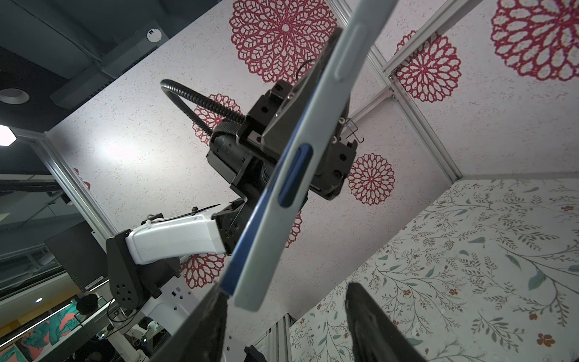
- Point 241,19: more than 140 centimetres from the lens or not? Return a boolean.
- false
- Need depth of point 472,22 from the camera.
- The depth is 44.7 centimetres.
- Does the camera see point 58,58 at a greater distance than point 452,299? Return a boolean.
- true
- Could you check which is nearer to the camera, point 375,219 or point 522,139?
- It's point 522,139.
- Estimate, in the real 3D scene, the distance from point 58,58 to point 241,19.
- 230.3 centimetres or so.
- I want to know how far point 452,299 is from point 375,219.
- Looks like 35.5 centimetres.
